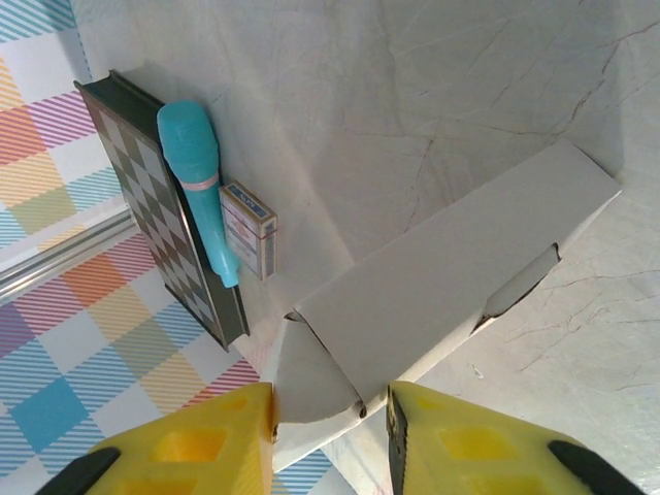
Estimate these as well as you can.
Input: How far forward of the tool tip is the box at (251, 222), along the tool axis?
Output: 10.2 in.
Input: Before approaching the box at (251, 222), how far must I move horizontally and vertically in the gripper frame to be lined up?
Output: Left by 2.6 in and down by 2.5 in.
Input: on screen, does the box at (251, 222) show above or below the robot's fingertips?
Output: Above.
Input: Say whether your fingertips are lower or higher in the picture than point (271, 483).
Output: Higher.
